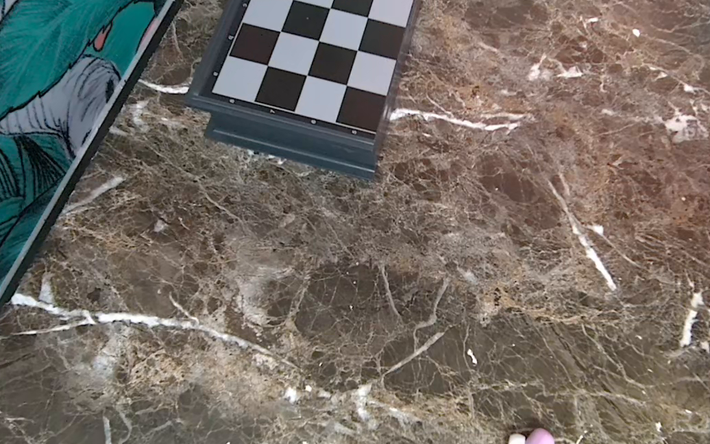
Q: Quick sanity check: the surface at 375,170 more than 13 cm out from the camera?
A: Yes
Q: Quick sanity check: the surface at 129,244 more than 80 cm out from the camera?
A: No
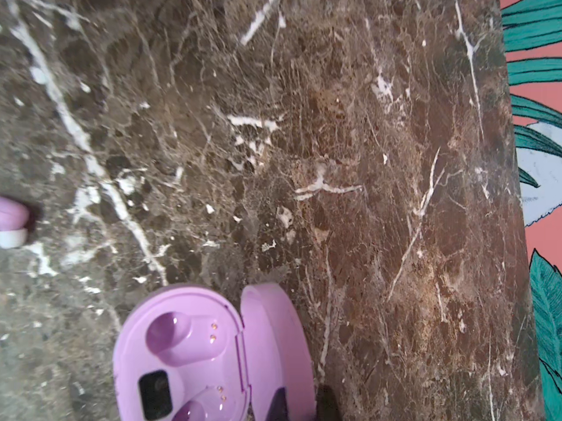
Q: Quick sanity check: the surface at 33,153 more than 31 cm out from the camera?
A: No
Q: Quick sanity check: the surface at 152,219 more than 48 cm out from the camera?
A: No
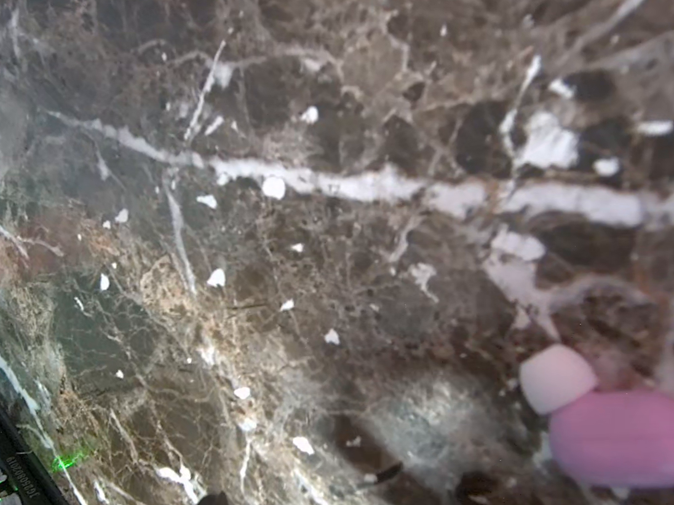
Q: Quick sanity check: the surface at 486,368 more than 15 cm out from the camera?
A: No
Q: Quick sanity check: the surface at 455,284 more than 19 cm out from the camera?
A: No
